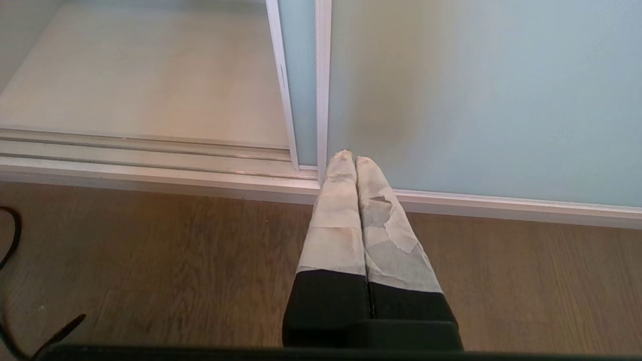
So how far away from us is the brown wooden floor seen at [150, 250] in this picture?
That's 697mm.

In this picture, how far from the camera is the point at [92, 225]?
717mm or so.

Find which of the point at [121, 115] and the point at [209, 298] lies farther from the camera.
The point at [121, 115] lies farther out.

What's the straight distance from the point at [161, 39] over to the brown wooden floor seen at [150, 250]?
Roughly 561mm in a straight line.

